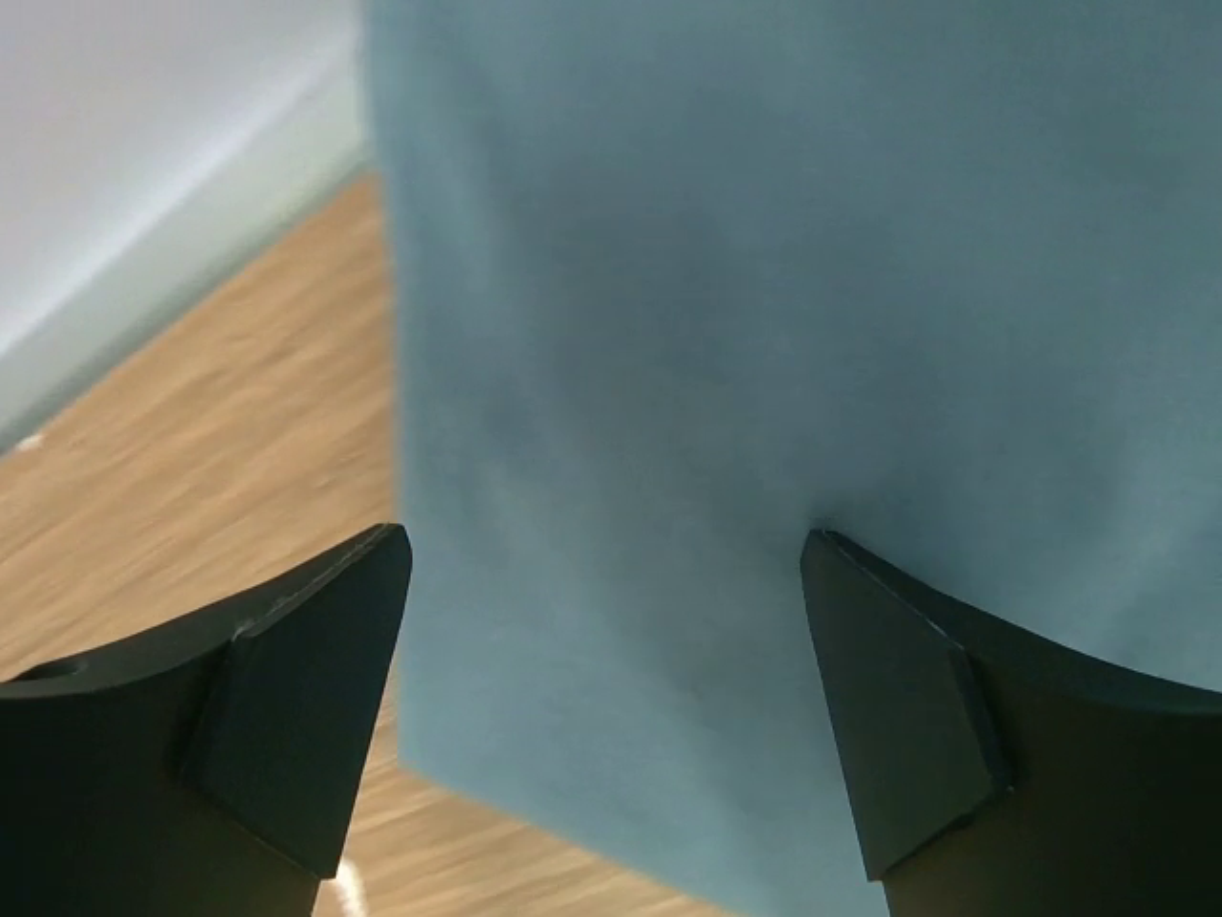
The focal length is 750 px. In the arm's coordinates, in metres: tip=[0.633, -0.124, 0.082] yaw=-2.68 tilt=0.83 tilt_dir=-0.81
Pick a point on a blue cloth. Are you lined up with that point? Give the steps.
Blue cloth: at (760, 272)
Going straight down, the gripper lands at: (644, 521)
Error right in the picture ≈ 0.026 m
Error up in the picture ≈ 0.057 m
Picture right, in the arm's axes = (cos(yaw), sin(yaw)) = (cos(-2.68), sin(-2.68)) = (-0.895, -0.445)
Picture up, in the arm's axes = (-sin(yaw), cos(yaw)) = (0.445, -0.895)
Move = error right × picture right + error up × picture up = 0.026 × (-0.895, -0.445) + 0.057 × (0.445, -0.895) = (0.002, -0.063) m
New position = tip + move = (0.633, -0.124) + (0.002, -0.063) = (0.635, -0.187) m
Distance to move = √(0.002² + (-0.063)²) = 0.063 m
Lined up (within 0.02 m)? 0.063 ≥ 0.02, so no
